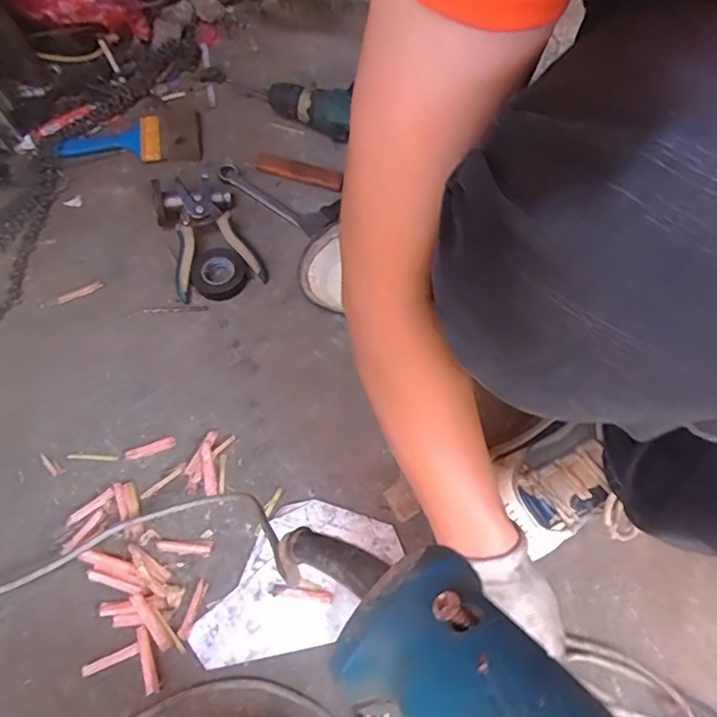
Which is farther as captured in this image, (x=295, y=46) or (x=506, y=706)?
(x=295, y=46)

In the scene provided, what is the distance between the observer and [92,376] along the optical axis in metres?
0.607

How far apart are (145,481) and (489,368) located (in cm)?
47.2

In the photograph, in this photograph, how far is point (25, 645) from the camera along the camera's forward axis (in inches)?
19.45

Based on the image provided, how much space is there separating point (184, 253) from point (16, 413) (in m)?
0.249

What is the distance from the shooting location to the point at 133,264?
656 millimetres

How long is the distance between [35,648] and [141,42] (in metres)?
0.798

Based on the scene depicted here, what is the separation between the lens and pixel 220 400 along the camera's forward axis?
0.595m

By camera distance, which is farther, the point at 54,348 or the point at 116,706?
the point at 54,348

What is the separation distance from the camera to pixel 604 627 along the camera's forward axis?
1.671 feet

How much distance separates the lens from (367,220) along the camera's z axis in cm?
32.0

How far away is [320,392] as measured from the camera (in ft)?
1.981

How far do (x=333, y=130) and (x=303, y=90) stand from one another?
61 millimetres

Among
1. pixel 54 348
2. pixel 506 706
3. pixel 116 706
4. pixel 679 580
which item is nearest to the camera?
pixel 506 706

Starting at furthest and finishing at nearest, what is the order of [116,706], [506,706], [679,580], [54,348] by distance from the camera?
[54,348], [679,580], [116,706], [506,706]

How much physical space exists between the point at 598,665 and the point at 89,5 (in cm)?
101.6

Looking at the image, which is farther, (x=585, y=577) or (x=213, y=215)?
(x=213, y=215)

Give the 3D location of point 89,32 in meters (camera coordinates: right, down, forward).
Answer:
(-0.379, -0.459, 0.773)

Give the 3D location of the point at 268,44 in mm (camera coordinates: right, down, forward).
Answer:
(-131, -456, 794)

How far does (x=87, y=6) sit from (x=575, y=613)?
3.183 ft

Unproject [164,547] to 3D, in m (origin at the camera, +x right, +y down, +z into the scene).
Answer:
(-0.187, 0.182, 0.528)

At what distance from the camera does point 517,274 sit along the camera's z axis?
0.163 meters

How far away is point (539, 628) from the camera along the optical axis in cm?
39.2
